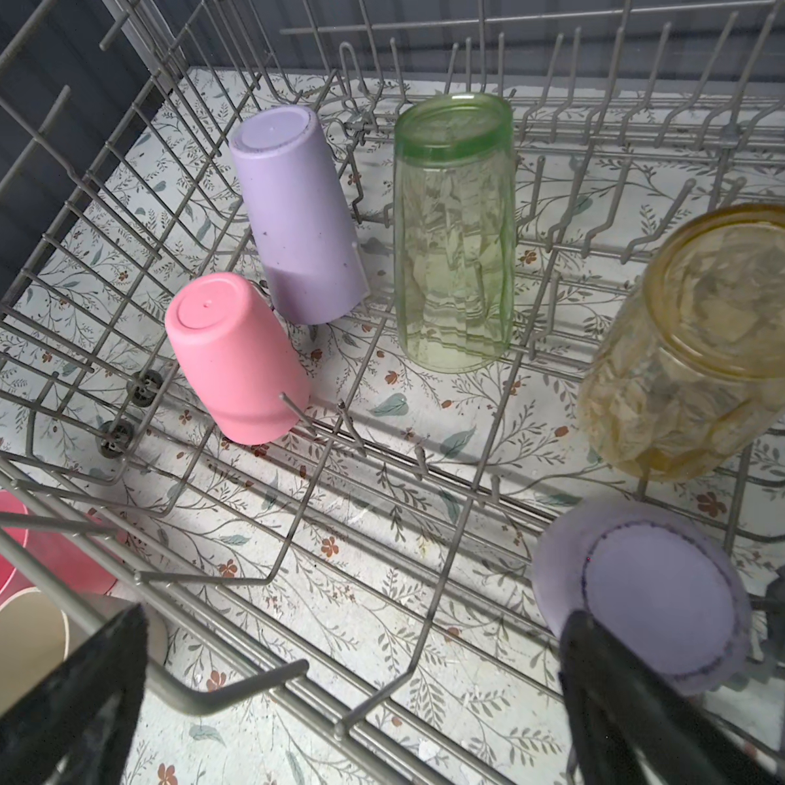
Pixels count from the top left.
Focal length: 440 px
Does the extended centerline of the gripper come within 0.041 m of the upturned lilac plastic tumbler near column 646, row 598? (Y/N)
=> N
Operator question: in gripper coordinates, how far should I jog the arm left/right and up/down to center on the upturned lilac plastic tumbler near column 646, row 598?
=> right: 0.094 m, down: 0.035 m
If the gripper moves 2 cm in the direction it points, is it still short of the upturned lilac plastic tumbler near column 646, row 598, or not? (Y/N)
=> Y
